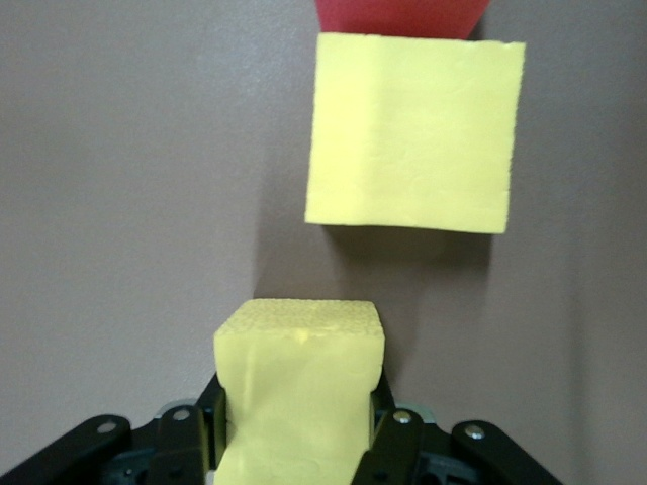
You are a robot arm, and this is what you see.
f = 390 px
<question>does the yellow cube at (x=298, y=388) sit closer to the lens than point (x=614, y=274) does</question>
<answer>Yep.</answer>
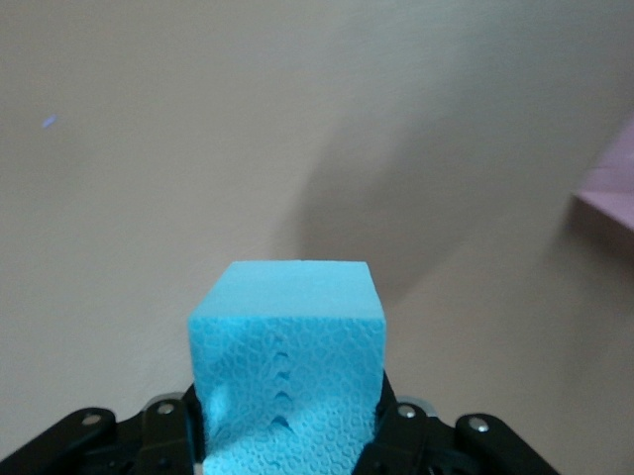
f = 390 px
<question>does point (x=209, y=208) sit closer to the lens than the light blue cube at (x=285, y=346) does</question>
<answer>Nope.</answer>
